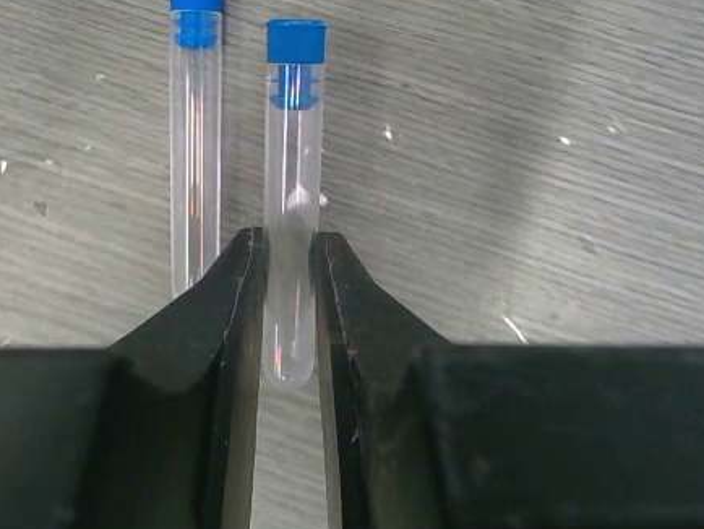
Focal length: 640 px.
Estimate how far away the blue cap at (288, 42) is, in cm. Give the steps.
Real size ≈ 1.2 cm
Opposite edges: (266, 42), (325, 42)
Size in the image = 325 - 266 = 59 px
Depth = focal length * real size / size in the image = 640 * 1.2 / 59 = 13.0 cm
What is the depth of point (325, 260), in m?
0.12
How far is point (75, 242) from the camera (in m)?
0.17
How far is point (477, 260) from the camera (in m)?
0.17
